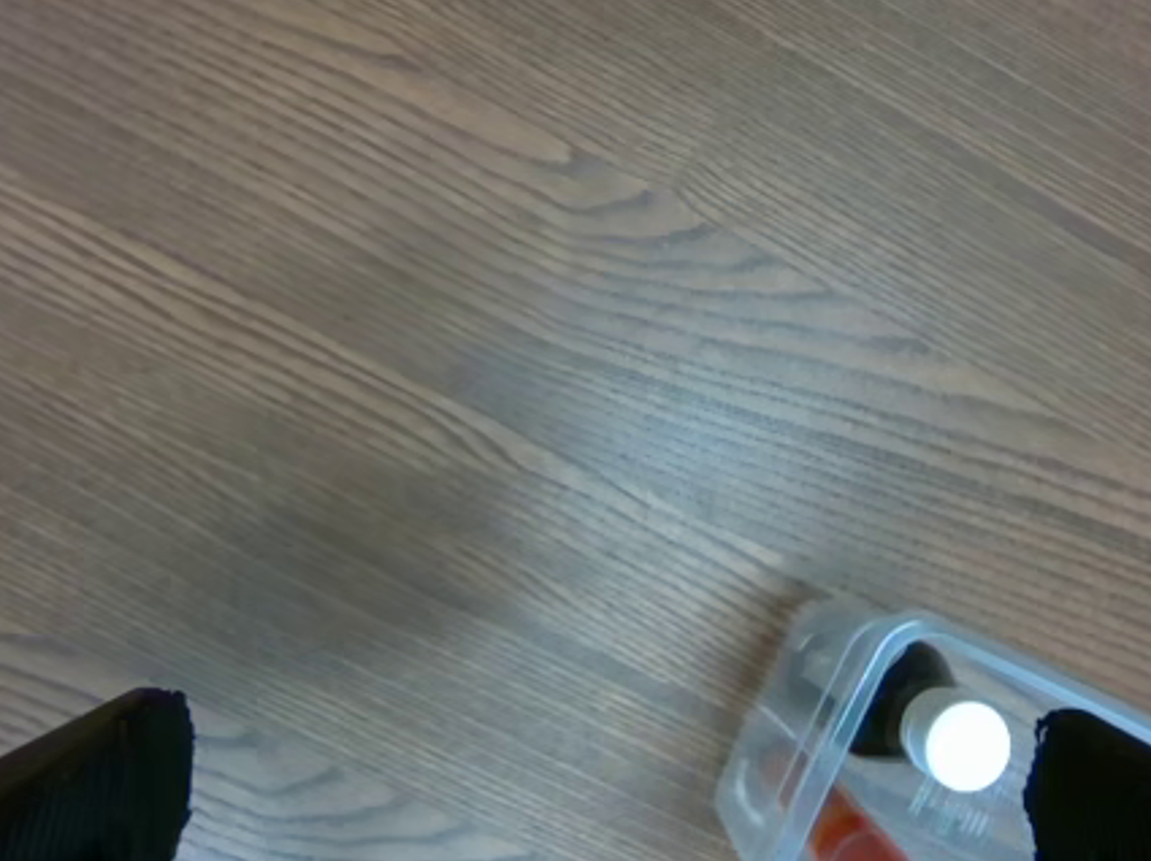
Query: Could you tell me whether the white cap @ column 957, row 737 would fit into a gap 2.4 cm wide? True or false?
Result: false
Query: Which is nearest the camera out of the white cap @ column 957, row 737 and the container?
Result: the white cap
